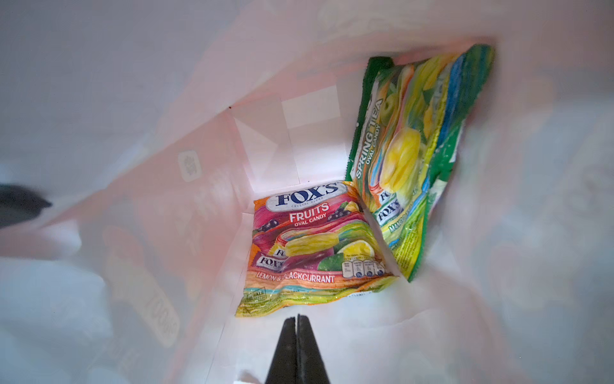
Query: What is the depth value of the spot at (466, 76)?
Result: 12.8 cm
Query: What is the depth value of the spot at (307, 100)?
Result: 25.9 cm
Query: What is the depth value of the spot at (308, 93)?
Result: 25.3 cm
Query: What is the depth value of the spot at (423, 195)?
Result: 16.3 cm
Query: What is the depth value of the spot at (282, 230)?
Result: 25.4 cm
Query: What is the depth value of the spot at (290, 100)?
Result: 26.1 cm
